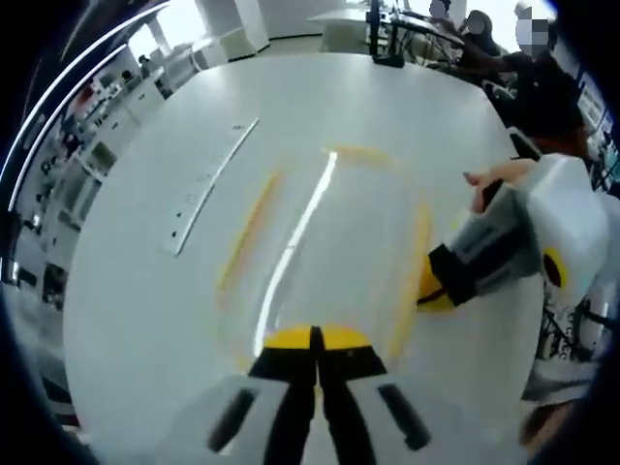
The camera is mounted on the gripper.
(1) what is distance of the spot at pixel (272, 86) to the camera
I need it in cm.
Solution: Estimated at 38.3 cm.
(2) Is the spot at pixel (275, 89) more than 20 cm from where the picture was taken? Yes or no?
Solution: yes
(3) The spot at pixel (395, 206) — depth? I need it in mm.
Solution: I'd estimate 224 mm.
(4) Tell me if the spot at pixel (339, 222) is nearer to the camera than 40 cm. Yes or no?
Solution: yes
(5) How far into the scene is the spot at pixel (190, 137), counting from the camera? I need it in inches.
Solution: Maybe 13.5 in.
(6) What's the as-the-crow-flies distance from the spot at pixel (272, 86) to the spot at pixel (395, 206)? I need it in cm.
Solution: About 40.0 cm apart.
